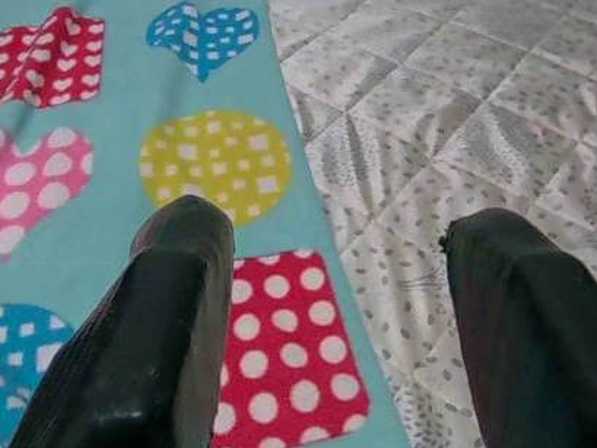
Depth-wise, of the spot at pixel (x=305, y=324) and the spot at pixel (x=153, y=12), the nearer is the spot at pixel (x=305, y=324).
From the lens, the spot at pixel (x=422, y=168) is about 0.532 m away.
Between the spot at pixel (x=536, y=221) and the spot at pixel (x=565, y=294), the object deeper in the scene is the spot at pixel (x=536, y=221).
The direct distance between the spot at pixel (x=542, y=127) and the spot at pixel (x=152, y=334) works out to 0.571 m.
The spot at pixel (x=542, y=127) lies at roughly 0.566 m from the camera.
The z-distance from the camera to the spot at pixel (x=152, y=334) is 0.063 m.
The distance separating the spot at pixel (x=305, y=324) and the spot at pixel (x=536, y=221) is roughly 0.219 m.
